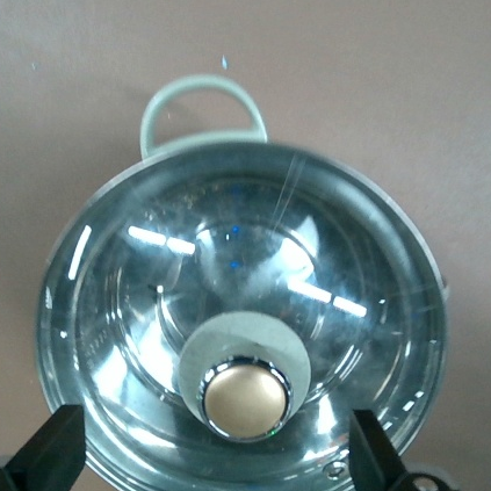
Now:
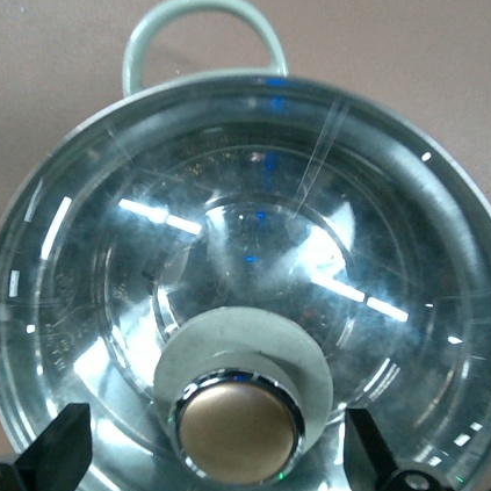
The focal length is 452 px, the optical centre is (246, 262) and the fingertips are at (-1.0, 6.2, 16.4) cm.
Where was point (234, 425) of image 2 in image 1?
[243, 396]
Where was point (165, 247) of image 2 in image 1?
[166, 264]
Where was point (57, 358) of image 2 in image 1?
[88, 358]
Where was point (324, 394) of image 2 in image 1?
[304, 371]
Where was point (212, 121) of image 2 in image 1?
[208, 171]
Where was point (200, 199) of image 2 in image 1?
[193, 223]
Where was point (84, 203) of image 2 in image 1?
[106, 237]
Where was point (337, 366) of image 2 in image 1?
[310, 354]
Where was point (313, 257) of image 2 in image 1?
[288, 265]
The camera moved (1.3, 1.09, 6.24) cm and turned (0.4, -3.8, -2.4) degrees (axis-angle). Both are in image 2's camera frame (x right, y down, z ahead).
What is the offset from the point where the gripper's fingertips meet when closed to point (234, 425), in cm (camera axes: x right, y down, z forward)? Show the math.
Match in image 1: (243, 396)
Lens distortion: small
With the camera's turn undone = (243, 396) rotated by (-0.4, 3.8, 2.4) degrees = (267, 400)
Disparity in x = 267 − 234 = 33 px
Pixels from centre = 267 − 246 = 21 px
Depth = (focal length × move right − pixels from centre × move ahead) ÷ disparity = (452 × 1.3 − 21 × 6.24) ÷ 33 = (587.6 − 131.04) ÷ 33 = 456.56 ÷ 33 = 13.8 cm
Right of the camera = (x − centre x) × depth ÷ focal length = (234 − 246) × 13.8 ÷ 452 = -0.4 cm
Down from the camera = (y − centre y) × depth ÷ focal length = (425 − 262) × 13.8 ÷ 452 = 5.0 cm
From the fingertips = (right, down, depth) − fingertips = (-0.4, 5.0, 13.8) − (-1.0, 6.2, 16.4) = (0.6, -1.2, -2.6) cm
Between the fingers? maybe
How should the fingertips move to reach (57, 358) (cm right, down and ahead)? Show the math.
Match in image 1: (88, 358)
Lens distortion: small
With the camera's turn undone = (88, 358) rotated by (-0.4, 3.8, 2.4) degrees = (117, 353)
Disparity in x = 117 − 57 = 60 px
Pixels from centre = 117 − 246 = -129 px
Depth = (focal length × move right − pixels from centre × move ahead) ÷ disparity = (452 × 1.3 − (-129) × 6.24) ÷ 60 = (587.6 − (-804.96)) ÷ 60 = 1392.56 ÷ 60 = 23.2 cm
Right of the camera = (x − centre x) × depth ÷ focal length = (57 − 246) × 23.2 ÷ 452 = -9.7 cm
Down from the camera = (y − centre y) × depth ÷ focal length = (358 − 262) × 23.2 ÷ 452 = 4.9 cm
From the fingertips = (right, down, depth) − fingertips = (-9.7, 4.9, 23.2) − (-1.0, 6.2, 16.4) = (-8.7, -1.3, 6.8) cm
Between the fingers? no
